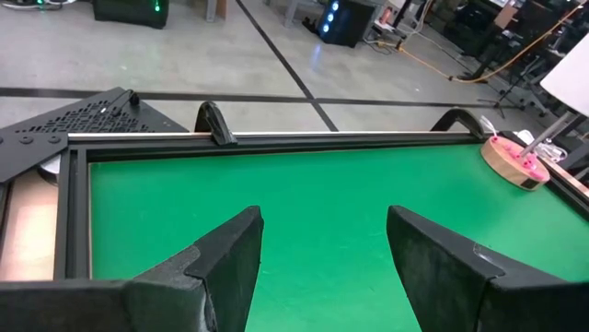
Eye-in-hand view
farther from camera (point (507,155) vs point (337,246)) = Point (507,155).
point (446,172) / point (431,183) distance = 6 centimetres.
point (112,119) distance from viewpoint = 54 centimetres.
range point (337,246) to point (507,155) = 44 centimetres.
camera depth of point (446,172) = 49 centimetres.
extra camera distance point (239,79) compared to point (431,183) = 83 centimetres.
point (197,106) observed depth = 106 centimetres.
